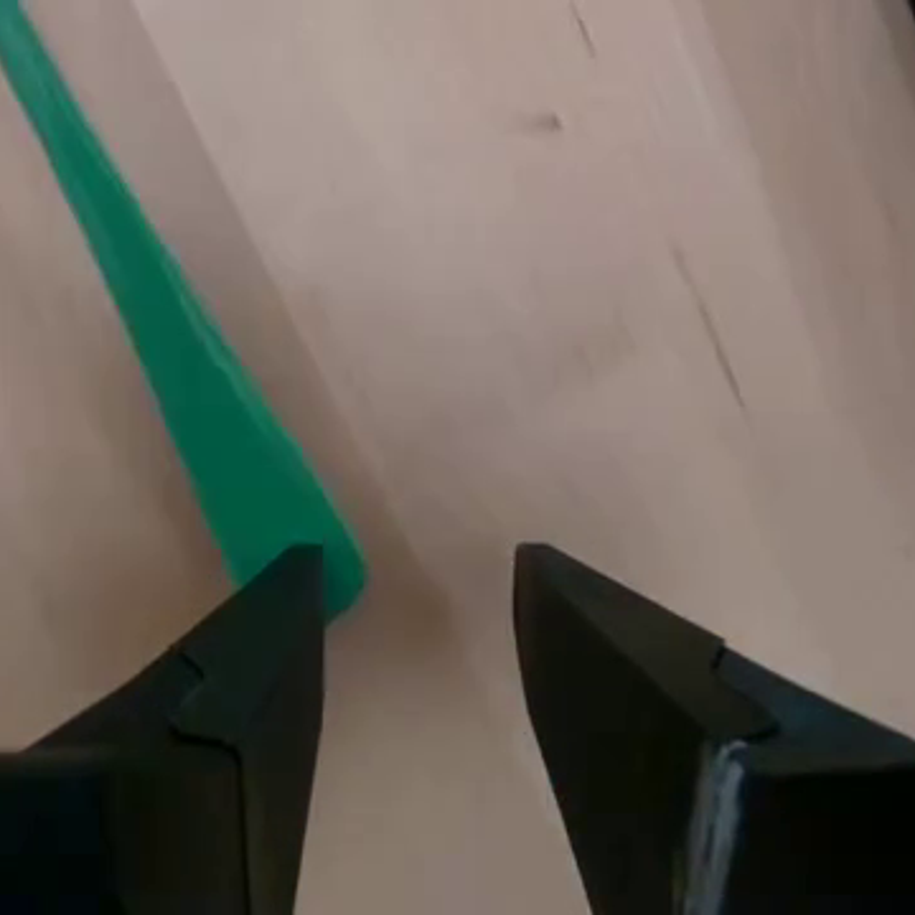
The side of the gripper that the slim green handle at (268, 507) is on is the left.
